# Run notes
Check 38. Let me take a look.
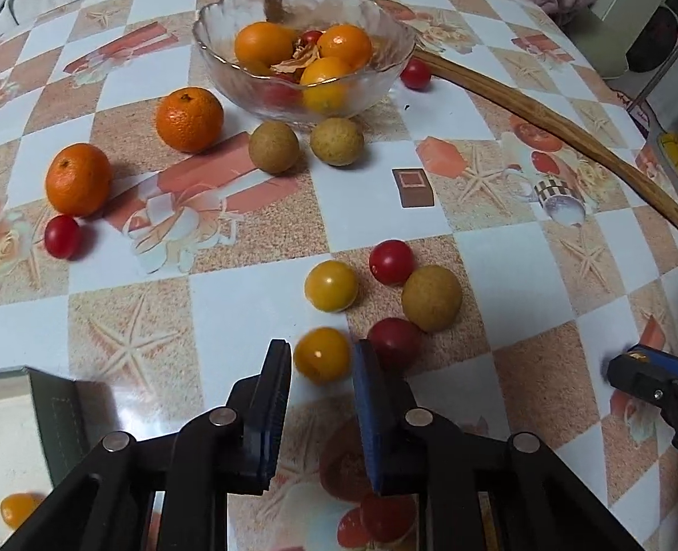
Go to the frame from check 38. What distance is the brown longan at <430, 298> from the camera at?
~5.4 inches
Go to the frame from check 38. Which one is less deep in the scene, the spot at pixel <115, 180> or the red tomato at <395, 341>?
the red tomato at <395, 341>
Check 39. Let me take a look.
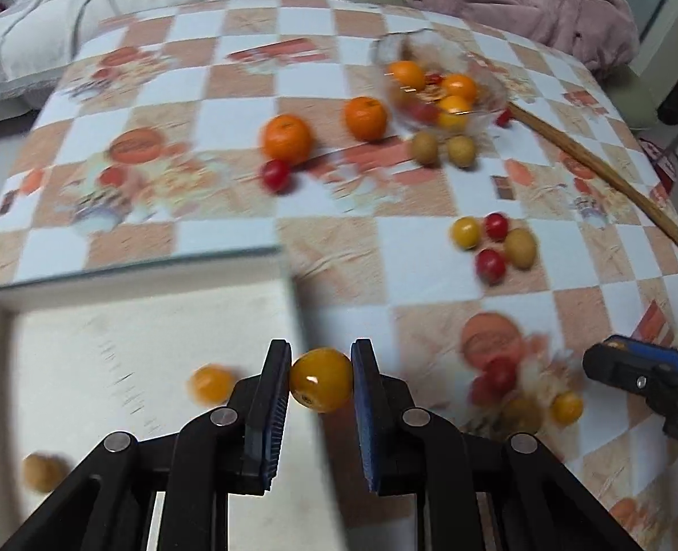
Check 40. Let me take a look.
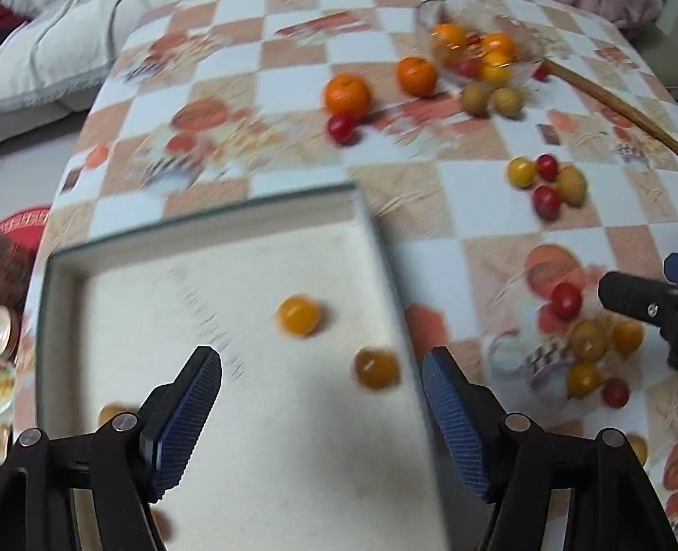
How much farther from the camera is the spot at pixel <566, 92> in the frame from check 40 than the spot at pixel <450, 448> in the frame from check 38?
8.4 inches
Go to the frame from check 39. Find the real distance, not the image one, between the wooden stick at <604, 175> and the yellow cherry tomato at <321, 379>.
~15.2 inches
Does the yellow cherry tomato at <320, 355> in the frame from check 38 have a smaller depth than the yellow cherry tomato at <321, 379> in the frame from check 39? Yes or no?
no
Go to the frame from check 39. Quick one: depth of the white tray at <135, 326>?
~7.0 inches
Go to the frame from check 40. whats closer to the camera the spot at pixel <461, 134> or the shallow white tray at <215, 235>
the shallow white tray at <215, 235>
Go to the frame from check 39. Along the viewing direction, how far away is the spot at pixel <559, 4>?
~18.1 inches
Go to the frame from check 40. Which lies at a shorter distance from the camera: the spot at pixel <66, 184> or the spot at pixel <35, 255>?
the spot at pixel <66, 184>
